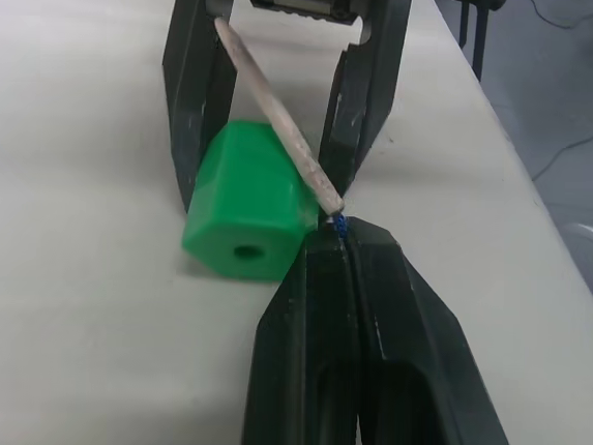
Query: Does the green block at [254, 210] have a width larger than 0.7 in?
Result: yes
Query: Along the viewing direction, how far away is the green block at [254, 210]? No need to be exact.
Result: 3 in
